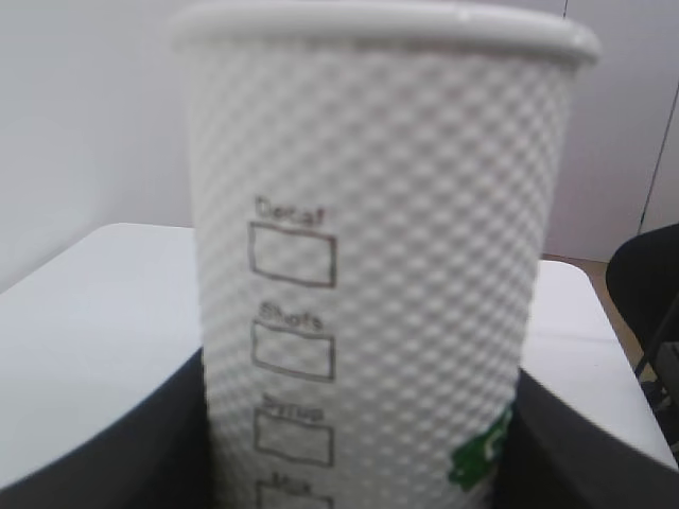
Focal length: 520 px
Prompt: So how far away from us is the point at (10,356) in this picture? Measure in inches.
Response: 16.8in.

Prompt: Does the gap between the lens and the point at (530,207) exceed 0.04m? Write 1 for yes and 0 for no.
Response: 1

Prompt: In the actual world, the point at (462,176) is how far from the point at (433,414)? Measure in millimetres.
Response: 35mm.

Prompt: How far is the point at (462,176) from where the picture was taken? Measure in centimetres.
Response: 6.5cm.

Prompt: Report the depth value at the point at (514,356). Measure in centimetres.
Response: 8.3cm.

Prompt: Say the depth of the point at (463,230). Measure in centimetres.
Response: 6.8cm.

